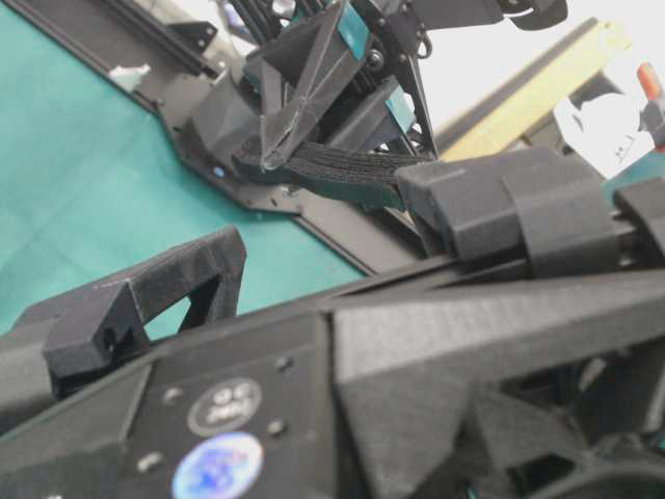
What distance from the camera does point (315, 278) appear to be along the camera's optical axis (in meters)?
0.787

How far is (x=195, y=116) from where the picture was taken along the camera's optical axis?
804 mm

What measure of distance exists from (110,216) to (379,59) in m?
0.341

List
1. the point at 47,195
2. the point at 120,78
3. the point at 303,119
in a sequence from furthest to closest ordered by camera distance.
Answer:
the point at 120,78
the point at 47,195
the point at 303,119

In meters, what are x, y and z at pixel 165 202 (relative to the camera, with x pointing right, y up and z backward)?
(-0.164, 0.059, -0.683)

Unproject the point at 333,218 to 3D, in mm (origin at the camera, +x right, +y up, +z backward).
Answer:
(5, 55, -884)

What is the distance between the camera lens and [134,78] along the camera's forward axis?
76.2 centimetres

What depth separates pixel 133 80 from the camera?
29.91 inches

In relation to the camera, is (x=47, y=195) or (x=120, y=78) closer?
(x=47, y=195)

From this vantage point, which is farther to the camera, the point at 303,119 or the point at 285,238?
the point at 285,238

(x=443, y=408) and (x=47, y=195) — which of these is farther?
(x=47, y=195)

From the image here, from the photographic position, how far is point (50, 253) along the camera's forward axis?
54.4 centimetres

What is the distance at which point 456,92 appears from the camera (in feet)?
5.171

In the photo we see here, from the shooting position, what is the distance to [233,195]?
0.756 metres

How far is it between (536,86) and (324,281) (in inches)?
33.21

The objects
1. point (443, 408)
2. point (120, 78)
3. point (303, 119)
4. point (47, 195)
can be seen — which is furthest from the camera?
point (120, 78)

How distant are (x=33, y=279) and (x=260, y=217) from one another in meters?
0.310

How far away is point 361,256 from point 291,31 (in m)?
0.540

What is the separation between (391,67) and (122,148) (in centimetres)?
38.7

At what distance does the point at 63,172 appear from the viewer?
60.5 centimetres

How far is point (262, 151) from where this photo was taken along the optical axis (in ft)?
1.012

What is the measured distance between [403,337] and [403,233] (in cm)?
90.6

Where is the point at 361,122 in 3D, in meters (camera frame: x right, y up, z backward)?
(0.016, 0.069, -0.336)
